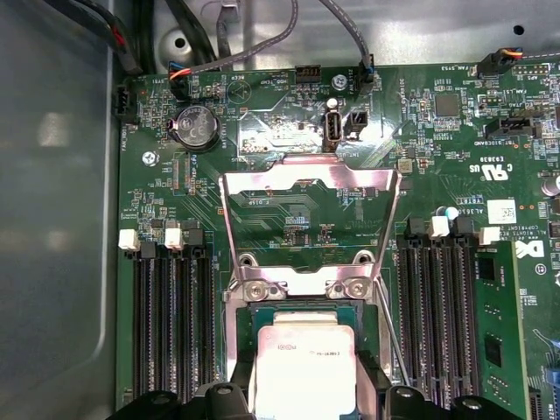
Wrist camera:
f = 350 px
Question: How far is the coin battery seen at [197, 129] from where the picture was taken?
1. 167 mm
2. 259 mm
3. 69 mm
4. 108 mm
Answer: 1. 167 mm

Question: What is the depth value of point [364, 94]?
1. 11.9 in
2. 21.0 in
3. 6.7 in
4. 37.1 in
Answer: 3. 6.7 in

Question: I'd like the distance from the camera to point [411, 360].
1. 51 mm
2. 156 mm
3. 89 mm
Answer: 2. 156 mm

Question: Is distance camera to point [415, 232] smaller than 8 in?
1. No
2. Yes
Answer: 2. Yes

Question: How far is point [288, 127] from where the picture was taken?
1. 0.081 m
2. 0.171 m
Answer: 2. 0.171 m

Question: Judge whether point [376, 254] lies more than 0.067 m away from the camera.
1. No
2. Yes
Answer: 2. Yes

